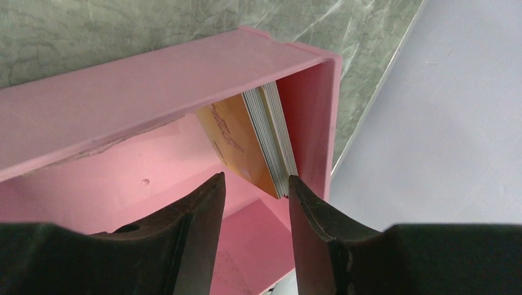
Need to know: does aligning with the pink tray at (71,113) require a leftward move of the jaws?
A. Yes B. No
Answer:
A.
